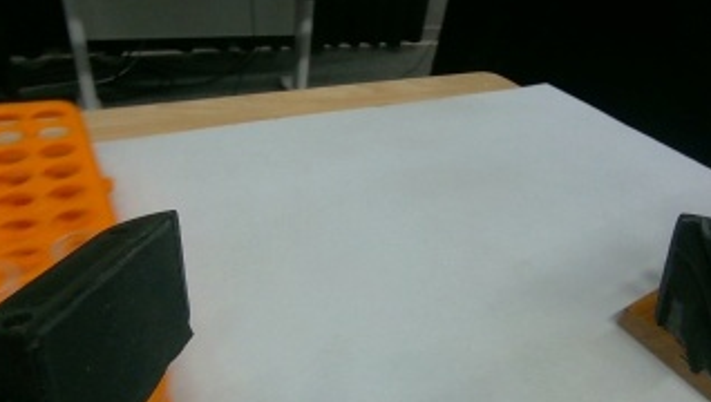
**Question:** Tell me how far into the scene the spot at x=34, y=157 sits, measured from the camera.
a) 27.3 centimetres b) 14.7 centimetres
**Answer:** a) 27.3 centimetres

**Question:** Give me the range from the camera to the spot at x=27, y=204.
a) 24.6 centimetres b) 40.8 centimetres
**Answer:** a) 24.6 centimetres

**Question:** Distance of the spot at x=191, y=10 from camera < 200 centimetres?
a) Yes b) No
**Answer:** a) Yes

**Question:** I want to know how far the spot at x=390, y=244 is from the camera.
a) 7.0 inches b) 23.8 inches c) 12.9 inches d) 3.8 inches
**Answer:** c) 12.9 inches

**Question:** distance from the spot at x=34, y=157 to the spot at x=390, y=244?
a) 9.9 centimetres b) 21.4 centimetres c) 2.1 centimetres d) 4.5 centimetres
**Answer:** b) 21.4 centimetres

